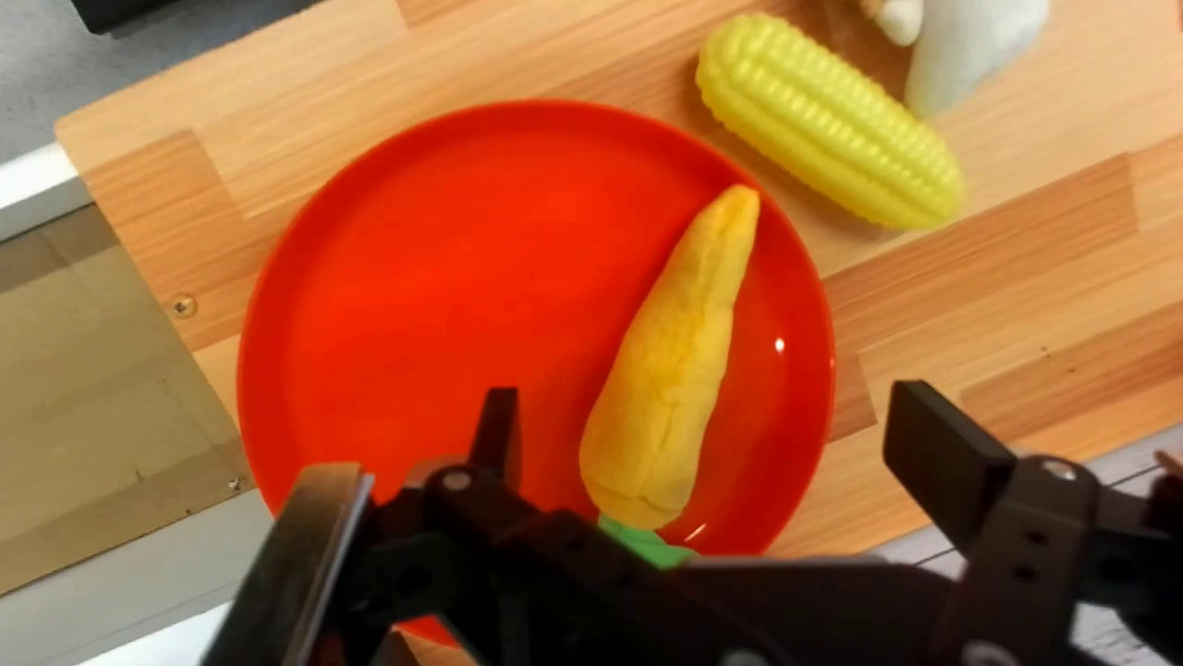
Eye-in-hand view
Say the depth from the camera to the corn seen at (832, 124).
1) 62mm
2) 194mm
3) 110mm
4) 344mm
2
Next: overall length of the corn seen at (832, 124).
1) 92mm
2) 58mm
1
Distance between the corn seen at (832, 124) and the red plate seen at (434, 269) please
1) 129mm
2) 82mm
1
